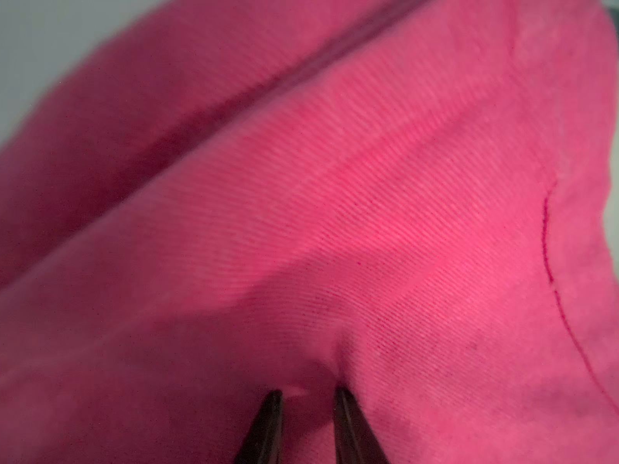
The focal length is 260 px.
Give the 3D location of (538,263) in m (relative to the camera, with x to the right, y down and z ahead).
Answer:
(0.077, 0.010, 0.087)

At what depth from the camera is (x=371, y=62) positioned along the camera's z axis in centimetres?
6.4

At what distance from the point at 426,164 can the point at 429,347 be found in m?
0.064

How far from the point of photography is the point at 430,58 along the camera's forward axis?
0.065 metres

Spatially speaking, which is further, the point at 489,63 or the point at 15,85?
the point at 15,85

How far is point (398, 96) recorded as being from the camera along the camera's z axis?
6.4cm

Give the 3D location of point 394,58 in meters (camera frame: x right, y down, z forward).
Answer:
(0.020, -0.038, 0.064)

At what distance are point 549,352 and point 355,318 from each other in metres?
0.073

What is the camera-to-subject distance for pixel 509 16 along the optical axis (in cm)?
6.8

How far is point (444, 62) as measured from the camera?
6.5 centimetres

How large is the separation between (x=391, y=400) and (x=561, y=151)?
0.306 feet

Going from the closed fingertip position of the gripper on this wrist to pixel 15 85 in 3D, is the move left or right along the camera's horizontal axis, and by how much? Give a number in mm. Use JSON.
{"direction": "left", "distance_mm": 109}

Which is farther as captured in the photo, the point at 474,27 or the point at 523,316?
the point at 523,316

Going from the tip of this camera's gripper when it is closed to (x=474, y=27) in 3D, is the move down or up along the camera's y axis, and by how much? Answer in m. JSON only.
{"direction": "up", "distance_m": 0.102}

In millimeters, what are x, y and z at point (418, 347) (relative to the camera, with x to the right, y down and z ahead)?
(41, 41, 95)

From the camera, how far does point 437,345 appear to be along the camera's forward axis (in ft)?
0.308

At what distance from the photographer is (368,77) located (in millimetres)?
64

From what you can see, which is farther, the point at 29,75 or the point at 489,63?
the point at 29,75

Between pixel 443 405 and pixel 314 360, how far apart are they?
0.173 feet

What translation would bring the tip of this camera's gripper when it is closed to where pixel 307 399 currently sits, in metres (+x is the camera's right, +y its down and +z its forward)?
(0.000, 0.003, 0.001)

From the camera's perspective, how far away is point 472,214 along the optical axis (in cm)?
7.4

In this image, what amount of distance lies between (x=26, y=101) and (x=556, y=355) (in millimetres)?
215

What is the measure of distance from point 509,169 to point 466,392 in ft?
0.250

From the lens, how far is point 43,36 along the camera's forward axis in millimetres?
104

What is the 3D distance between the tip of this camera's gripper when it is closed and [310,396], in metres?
0.002
